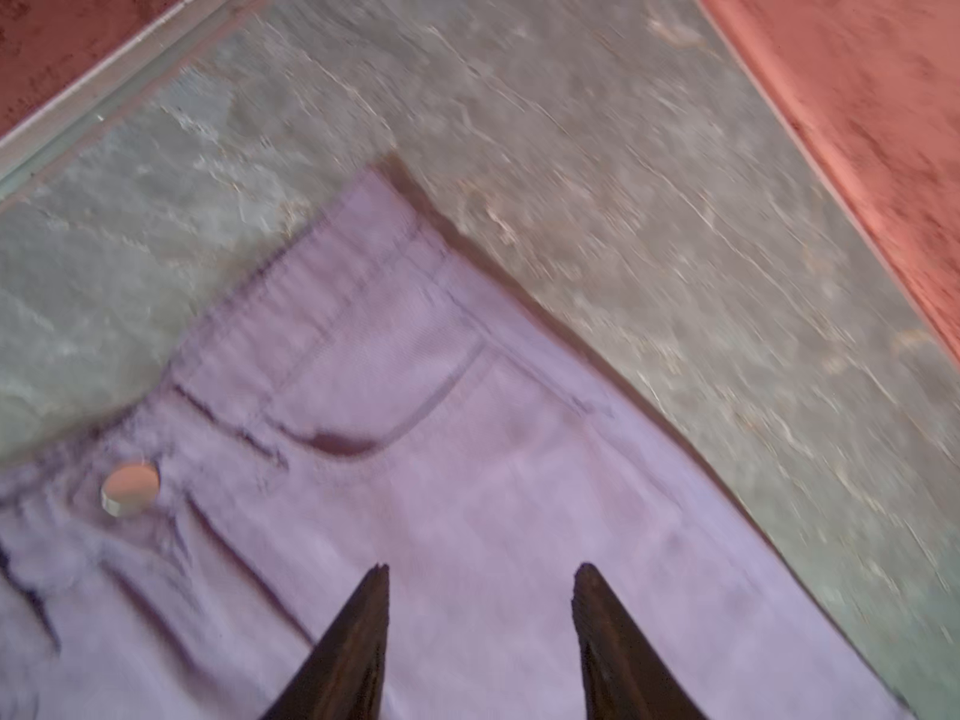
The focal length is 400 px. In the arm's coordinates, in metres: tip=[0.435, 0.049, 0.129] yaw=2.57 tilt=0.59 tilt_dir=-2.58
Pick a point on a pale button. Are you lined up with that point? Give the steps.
Pale button: pixel (129, 487)
Spot straight below the gripper: (420, 476)
Offset right in the image ≈ -0.125 m
Offset up in the image ≈ 0.002 m
Image right, in the arm's axes = (cos(yaw), sin(yaw)) = (cos(2.57), sin(2.57)) = (-0.841, 0.541)
Image up, in the arm's axes = (-sin(yaw), cos(yaw)) = (-0.541, -0.841)
Move = offset right × image right + offset up × image up = -0.125 × (-0.841, 0.541) + 0.002 × (-0.541, -0.841) = (0.104, -0.069) m
Goal = tip + move = (0.435, 0.049) + (0.104, -0.069) = (0.539, -0.020) m
Distance to move = √(0.104² + (-0.069)²) = 0.125 m
Lined up (within 0.02 m)? 0.125 ≥ 0.02, so no
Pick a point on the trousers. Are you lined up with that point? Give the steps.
Trousers: pixel (470, 474)
Spot straight below the gripper: (420, 476)
Offset right in the image ≈ 0.026 m
Offset up in the image ≈ -0.001 m
Image right, in the arm's axes = (cos(yaw), sin(yaw)) = (cos(2.57), sin(2.57)) = (-0.841, 0.541)
Image up, in the arm's axes = (-sin(yaw), cos(yaw)) = (-0.541, -0.841)
Move = offset right × image right + offset up × image up = 0.026 × (-0.841, 0.541) + (-0.001) × (-0.541, -0.841) = (-0.021, 0.015) m
Goal = tip + move = (0.435, 0.049) + (-0.021, 0.015) = (0.414, 0.064) m
Distance to move = √((-0.021)² + 0.015²) = 0.026 m
Lined up (within 0.02 m)? 0.026 ≥ 0.02, so no
